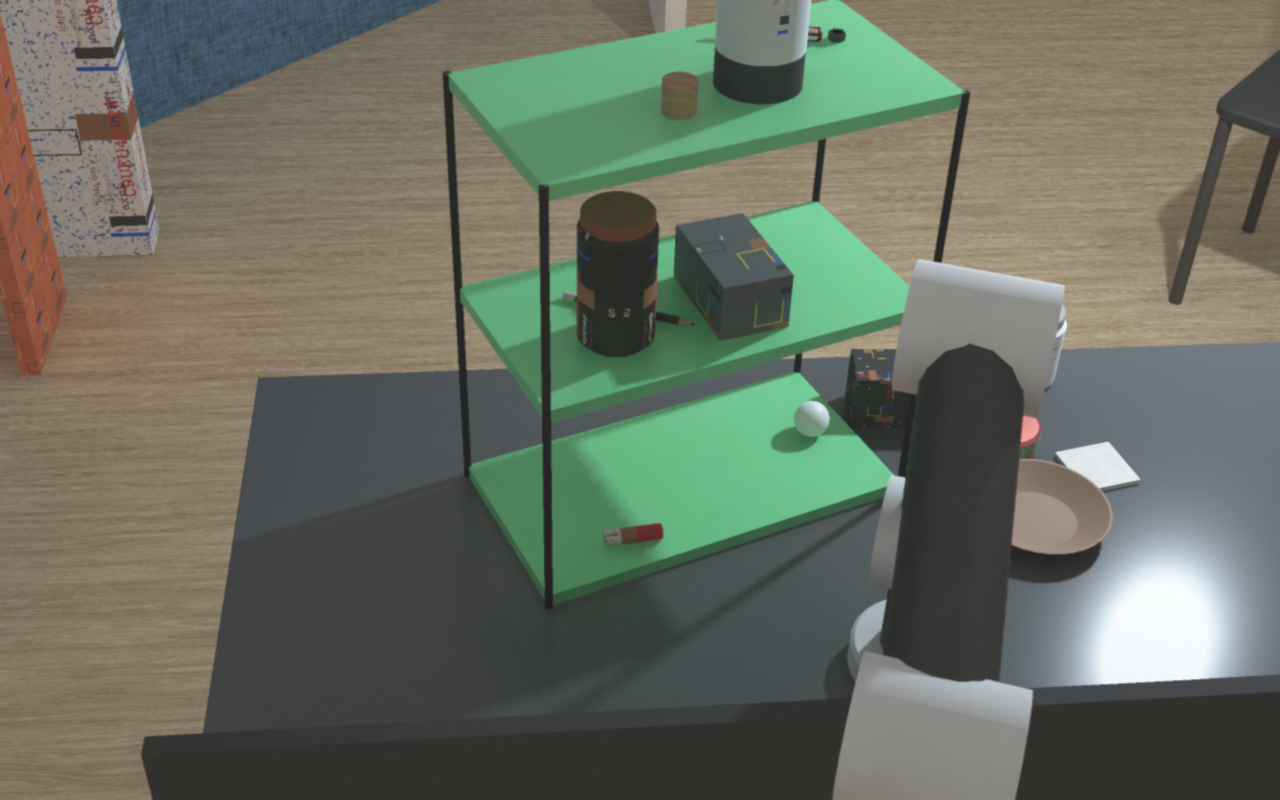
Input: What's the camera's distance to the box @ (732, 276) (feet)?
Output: roughly 5.3 feet
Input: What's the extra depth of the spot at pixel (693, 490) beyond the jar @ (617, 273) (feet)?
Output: roughly 1.0 feet
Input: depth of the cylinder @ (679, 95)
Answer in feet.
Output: roughly 4.8 feet
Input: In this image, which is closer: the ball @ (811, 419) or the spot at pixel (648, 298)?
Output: the spot at pixel (648, 298)
